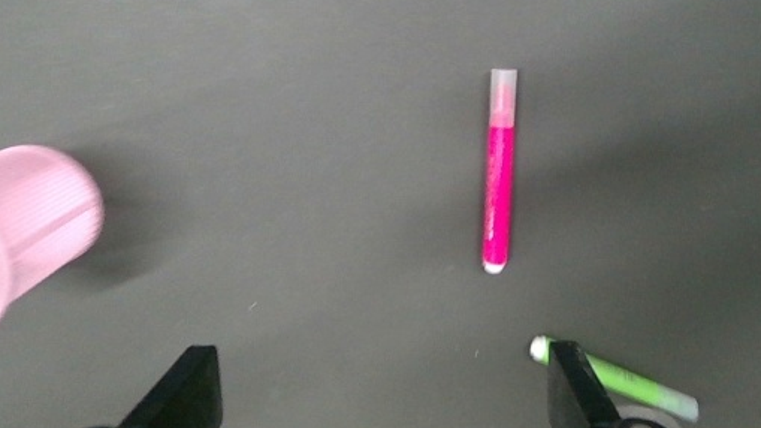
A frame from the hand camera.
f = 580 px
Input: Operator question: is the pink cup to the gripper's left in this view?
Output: Yep
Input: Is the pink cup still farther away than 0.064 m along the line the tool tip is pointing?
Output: Yep
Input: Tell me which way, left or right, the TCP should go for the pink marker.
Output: right
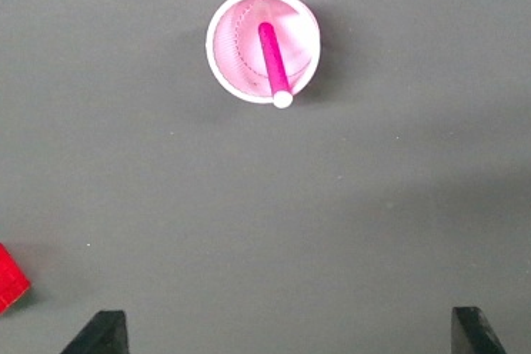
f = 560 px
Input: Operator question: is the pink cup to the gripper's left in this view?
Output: Yep
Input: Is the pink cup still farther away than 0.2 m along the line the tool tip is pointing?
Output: Yep
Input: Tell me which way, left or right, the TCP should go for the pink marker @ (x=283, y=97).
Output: left
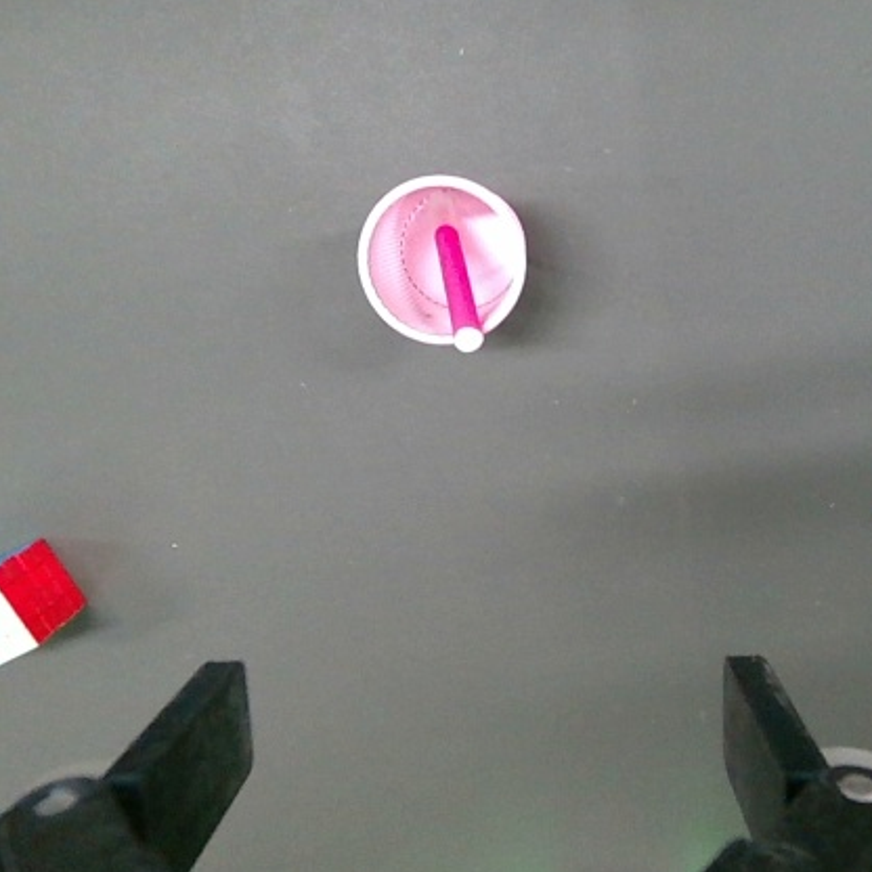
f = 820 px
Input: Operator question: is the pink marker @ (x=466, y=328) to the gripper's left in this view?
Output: Yep
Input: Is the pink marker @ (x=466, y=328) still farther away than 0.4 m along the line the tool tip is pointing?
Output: Nope
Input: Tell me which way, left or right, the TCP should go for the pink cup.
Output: left
